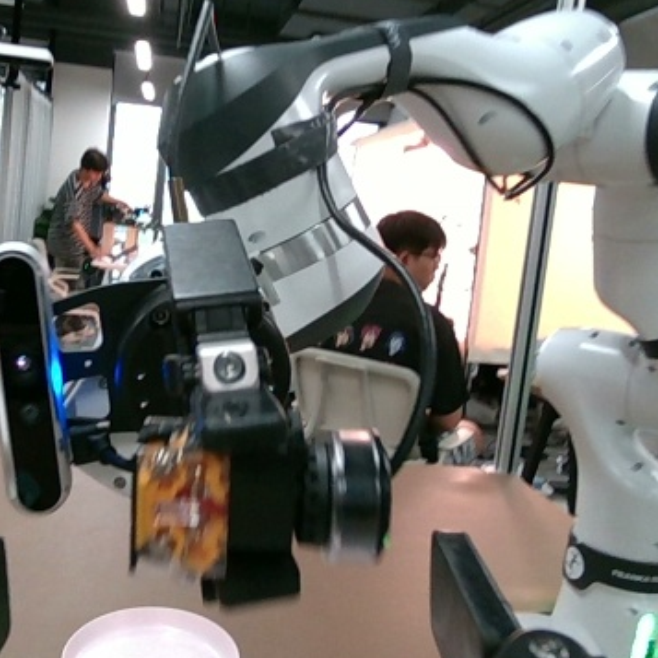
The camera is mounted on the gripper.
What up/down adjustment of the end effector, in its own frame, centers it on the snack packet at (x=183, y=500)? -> down 2.2 cm
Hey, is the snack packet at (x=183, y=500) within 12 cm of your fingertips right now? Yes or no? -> yes
